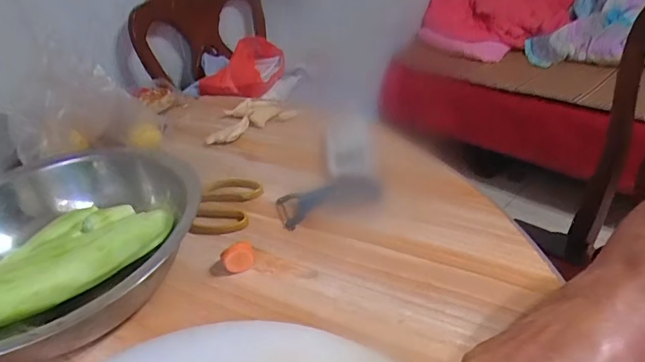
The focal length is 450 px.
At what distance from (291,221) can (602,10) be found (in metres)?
1.617

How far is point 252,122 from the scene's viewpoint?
31.85 inches

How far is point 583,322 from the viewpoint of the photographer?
0.816 ft

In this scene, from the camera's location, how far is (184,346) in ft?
1.334

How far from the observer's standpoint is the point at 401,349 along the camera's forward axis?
1.361ft

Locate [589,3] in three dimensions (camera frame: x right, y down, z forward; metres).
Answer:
(1.000, -0.666, 1.677)

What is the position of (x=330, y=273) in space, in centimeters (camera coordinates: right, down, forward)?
(0.9, 10.6, 50.5)

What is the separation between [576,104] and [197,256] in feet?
4.495

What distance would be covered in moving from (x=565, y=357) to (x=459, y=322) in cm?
20.0

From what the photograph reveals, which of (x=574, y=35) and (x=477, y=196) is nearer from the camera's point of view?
(x=477, y=196)

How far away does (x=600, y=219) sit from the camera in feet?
3.056

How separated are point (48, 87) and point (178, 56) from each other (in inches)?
21.20

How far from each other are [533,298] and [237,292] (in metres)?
0.309

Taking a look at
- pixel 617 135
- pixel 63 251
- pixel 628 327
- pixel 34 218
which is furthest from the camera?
pixel 617 135

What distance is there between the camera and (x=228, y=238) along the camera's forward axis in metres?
0.565

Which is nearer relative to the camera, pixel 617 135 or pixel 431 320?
pixel 431 320

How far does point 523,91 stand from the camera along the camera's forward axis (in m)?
1.457

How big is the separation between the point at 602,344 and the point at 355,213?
1.221 ft

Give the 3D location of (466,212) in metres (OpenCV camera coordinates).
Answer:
(0.184, 0.040, 0.572)

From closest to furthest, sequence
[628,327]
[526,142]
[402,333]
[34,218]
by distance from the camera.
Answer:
[628,327] < [402,333] < [34,218] < [526,142]

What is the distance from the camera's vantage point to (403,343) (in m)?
0.421

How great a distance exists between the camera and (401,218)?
1.874 ft

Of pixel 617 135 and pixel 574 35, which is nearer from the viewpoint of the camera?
pixel 617 135
